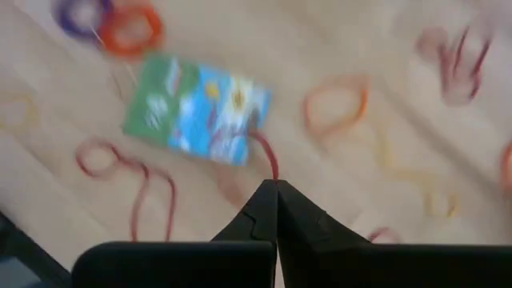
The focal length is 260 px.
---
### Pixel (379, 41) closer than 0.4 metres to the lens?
yes

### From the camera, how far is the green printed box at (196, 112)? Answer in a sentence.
From the lens, the green printed box at (196, 112) is about 0.22 metres away.

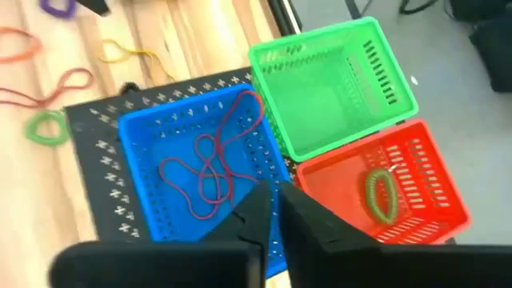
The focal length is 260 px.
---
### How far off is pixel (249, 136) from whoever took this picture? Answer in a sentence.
From where the picture was taken, pixel (249, 136) is about 0.25 metres away.

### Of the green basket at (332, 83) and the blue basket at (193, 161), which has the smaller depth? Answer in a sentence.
Of the blue basket at (193, 161) and the green basket at (332, 83), the one nearer the lens is the blue basket.

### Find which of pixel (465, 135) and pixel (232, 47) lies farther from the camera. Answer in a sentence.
Ranking pixel (465, 135) and pixel (232, 47) by depth, the farther comes out as pixel (465, 135).

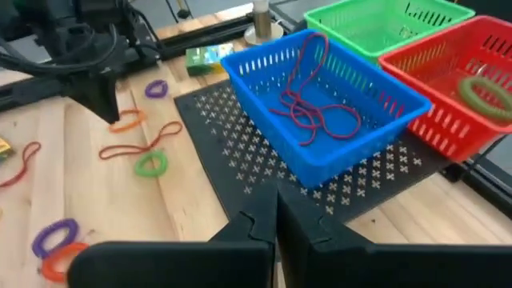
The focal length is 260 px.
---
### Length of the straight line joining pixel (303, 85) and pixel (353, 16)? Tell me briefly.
distance from pixel (303, 85) to pixel (353, 16) is roughly 0.13 metres

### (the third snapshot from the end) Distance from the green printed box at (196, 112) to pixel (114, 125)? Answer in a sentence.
Taking depth into account, pixel (114, 125) and the green printed box at (196, 112) are 0.09 metres apart.

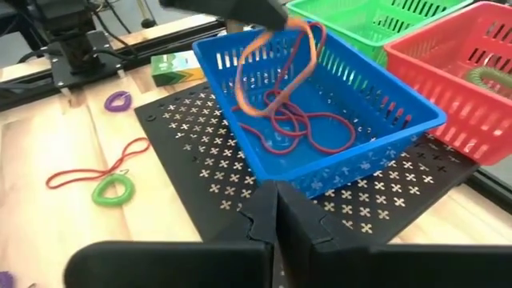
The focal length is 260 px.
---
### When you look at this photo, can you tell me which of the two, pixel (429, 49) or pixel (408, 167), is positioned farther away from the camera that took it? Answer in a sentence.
Ranking pixel (429, 49) and pixel (408, 167) by depth, the farther comes out as pixel (429, 49).

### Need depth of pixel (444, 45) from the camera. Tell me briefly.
The depth at pixel (444, 45) is 0.24 metres.

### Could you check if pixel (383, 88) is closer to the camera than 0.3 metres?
yes

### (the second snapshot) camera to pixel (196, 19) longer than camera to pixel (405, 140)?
yes

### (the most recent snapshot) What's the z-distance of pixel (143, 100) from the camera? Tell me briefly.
In camera coordinates, pixel (143, 100) has a depth of 0.48 metres.

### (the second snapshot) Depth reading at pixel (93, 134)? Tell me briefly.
The depth at pixel (93, 134) is 0.24 metres.

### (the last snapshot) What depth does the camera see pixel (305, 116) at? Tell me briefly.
From the lens, pixel (305, 116) is about 0.22 metres away.

